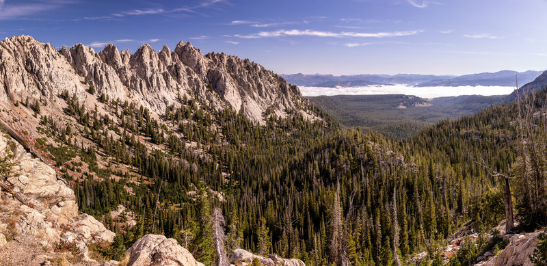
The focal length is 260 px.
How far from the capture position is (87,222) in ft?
95.9

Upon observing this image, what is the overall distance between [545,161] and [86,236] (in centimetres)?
5145

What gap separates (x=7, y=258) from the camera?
579 inches

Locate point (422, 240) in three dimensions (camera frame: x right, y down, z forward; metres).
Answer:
(41.42, 29.90, 72.75)

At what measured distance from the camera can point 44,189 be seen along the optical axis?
92.9 ft

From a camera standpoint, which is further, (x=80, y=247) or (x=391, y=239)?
(x=391, y=239)

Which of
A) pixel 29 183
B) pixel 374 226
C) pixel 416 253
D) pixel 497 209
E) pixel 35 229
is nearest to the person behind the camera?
pixel 35 229

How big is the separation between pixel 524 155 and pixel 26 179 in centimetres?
5643

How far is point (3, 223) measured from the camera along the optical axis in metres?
18.3

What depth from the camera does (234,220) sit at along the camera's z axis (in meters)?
77.4

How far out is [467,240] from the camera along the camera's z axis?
3481 centimetres

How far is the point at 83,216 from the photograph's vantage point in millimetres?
30719

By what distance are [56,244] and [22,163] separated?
14.5 metres

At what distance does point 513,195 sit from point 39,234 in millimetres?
52307

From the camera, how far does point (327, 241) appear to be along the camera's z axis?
247ft

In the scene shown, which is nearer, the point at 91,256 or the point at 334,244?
the point at 91,256

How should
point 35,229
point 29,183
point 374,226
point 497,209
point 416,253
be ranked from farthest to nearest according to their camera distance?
point 374,226, point 416,253, point 497,209, point 29,183, point 35,229

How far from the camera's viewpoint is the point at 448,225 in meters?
73.6

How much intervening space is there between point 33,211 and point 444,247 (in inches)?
2200

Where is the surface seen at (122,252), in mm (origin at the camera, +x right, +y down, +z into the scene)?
(-15323, 12161, 26547)

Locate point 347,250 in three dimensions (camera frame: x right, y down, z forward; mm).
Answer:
(17050, 27028, 60031)

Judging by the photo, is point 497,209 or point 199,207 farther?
point 497,209

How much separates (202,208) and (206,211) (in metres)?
0.64
